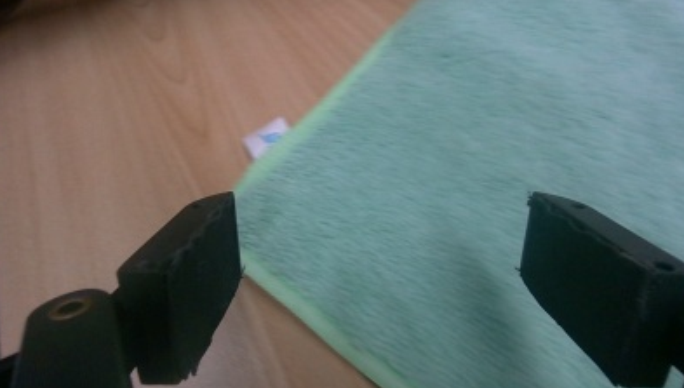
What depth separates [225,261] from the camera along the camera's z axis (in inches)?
3.42

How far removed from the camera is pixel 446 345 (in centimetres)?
12.1

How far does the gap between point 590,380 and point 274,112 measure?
0.509ft

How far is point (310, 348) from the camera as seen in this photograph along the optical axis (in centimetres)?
12.6

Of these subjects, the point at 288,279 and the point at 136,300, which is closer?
the point at 136,300

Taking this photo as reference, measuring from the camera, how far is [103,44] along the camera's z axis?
21.8 cm

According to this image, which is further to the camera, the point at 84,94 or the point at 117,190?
the point at 84,94

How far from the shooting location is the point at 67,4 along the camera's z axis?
24.4 centimetres

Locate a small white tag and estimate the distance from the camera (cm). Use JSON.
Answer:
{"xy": [267, 138], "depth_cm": 16.9}

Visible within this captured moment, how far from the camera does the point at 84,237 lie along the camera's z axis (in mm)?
159

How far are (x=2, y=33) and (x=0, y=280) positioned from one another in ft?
0.573

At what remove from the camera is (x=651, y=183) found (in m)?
0.136

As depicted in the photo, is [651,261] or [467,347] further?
[467,347]

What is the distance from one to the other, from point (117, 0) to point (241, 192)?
0.175 m

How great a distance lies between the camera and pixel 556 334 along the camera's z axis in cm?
11.8

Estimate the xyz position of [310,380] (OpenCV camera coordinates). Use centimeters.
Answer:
(-1.0, 6.0, 12.2)

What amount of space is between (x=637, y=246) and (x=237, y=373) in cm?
11.7

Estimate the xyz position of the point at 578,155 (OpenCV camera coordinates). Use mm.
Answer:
(92, -15, 144)
